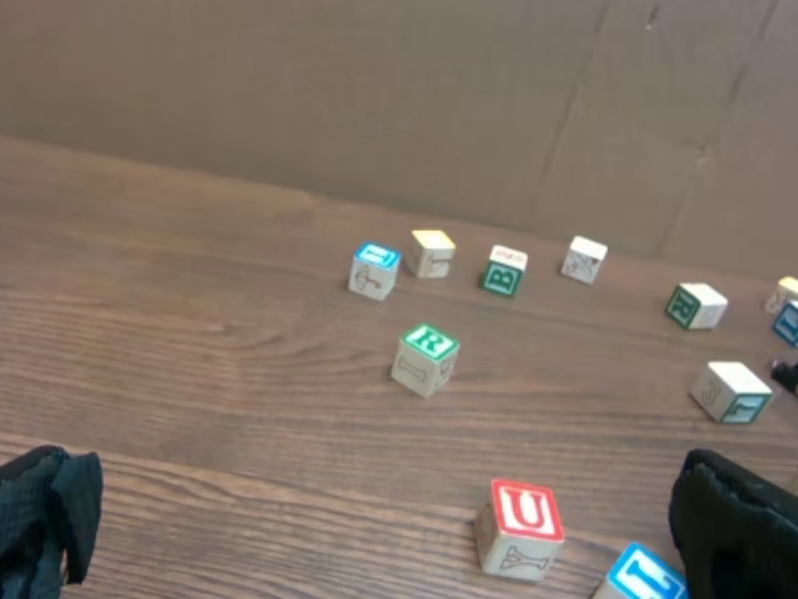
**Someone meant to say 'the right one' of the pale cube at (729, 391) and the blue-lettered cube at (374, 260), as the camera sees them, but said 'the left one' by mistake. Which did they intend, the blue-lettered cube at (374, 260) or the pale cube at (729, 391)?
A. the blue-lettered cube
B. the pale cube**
B

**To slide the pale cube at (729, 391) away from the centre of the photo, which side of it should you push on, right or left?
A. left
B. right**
A

